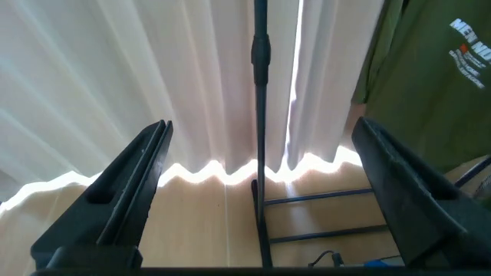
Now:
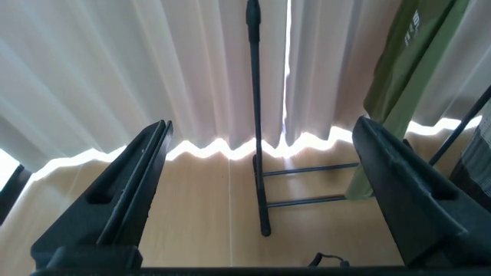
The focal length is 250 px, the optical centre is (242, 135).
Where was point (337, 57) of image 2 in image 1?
[353, 80]
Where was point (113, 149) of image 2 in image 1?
[94, 172]
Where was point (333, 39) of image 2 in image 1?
[350, 61]
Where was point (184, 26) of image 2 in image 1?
[170, 47]
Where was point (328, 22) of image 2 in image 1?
[346, 43]
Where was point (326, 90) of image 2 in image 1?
[337, 115]
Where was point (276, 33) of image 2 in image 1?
[283, 57]
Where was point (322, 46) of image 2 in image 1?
[337, 69]
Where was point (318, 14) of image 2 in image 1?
[335, 33]
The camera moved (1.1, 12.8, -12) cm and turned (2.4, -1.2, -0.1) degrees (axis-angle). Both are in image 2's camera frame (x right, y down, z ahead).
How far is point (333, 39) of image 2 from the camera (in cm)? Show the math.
In image 1: (350, 61)
Lens distortion: small
Without the rotation = (350, 61) rotated by (-2.4, 1.2, 0.1) degrees = (355, 72)
Disparity in y = 72 - 39 = 33 px
Pixels from centre = 72 - 135 = -63 px
Depth = (focal length × move down - pixels from centre × move ahead) / disparity = (250 × 12.8 - (-63) × (-12)) / 33 = (3200 - 756) / 33 = 2444 / 33 = 74.1 cm
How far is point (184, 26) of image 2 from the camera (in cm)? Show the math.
In image 1: (170, 47)
Lens distortion: small
Without the rotation = (170, 47) rotated by (-2.4, 1.2, 0.1) degrees = (177, 59)
Disparity in y = 59 - 26 = 33 px
Pixels from centre = 59 - 135 = -76 px
Depth = (focal length × move down - pixels from centre × move ahead) / disparity = (250 × 12.8 - (-76) × (-12)) / 33 = (3200 - 912) / 33 = 2288 / 33 = 69.3 cm
